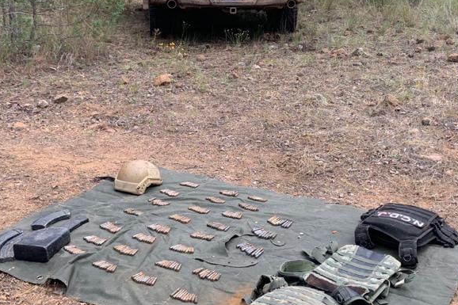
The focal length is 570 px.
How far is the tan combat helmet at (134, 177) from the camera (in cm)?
402.3
